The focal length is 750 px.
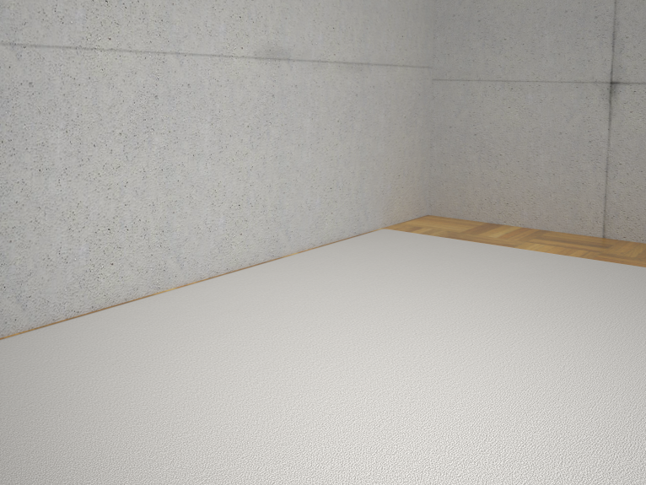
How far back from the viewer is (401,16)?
529cm

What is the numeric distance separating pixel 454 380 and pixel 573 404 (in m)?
0.42

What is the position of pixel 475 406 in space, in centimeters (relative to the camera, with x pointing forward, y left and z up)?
(254, -51, -54)

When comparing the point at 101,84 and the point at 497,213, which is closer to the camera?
the point at 101,84

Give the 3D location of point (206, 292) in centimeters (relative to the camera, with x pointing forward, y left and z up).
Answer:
(382, 58, -24)

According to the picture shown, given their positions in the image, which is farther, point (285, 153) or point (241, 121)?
point (285, 153)

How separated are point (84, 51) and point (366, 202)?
98.1 inches

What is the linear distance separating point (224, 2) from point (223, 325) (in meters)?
1.71

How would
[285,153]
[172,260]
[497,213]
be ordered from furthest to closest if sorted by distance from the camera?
1. [497,213]
2. [285,153]
3. [172,260]

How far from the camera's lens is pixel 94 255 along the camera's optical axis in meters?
3.46

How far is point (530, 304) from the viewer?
3653 mm

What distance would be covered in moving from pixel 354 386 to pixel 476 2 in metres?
3.75

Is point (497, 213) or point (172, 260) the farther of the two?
point (497, 213)

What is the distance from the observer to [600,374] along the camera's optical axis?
9.23 feet

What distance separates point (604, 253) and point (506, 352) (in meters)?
2.06

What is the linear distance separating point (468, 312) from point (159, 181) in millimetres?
1619

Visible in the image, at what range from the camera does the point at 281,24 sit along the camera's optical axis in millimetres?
4247

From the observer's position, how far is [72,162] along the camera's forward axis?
10.8 feet

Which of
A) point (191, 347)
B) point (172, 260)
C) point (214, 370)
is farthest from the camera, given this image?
point (172, 260)

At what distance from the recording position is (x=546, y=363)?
9.57 feet

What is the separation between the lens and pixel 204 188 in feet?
13.0

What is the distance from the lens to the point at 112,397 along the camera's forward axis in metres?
2.60

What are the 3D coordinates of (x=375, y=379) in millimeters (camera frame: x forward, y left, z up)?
(2760, -191, -487)
